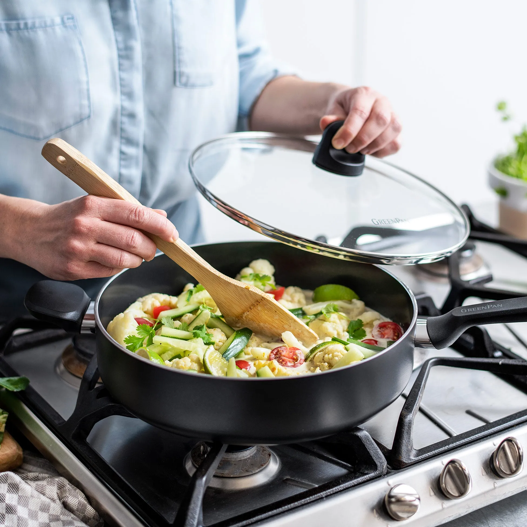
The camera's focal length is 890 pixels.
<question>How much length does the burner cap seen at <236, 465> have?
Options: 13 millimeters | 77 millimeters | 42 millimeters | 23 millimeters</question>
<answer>77 millimeters</answer>
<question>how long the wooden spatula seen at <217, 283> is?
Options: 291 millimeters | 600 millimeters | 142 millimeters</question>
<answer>291 millimeters</answer>
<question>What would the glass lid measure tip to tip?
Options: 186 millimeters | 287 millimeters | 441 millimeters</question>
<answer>287 millimeters</answer>
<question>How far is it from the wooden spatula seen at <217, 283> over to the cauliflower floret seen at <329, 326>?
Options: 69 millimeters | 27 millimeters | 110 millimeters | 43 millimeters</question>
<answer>110 millimeters</answer>
